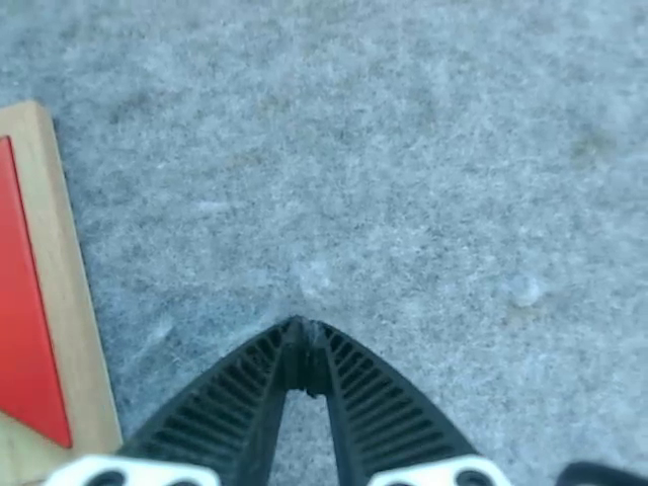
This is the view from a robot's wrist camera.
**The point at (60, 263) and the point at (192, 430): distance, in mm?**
Around 78 millimetres, point to point.

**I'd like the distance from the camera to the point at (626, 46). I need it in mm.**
Roughly 161 millimetres.

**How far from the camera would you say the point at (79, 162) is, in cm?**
Roughly 15 centimetres.

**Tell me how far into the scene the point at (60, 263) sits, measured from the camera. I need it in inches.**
The depth is 5 inches.

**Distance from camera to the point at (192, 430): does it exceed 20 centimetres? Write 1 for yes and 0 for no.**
0

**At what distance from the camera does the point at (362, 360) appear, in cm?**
I'd say 11 centimetres.

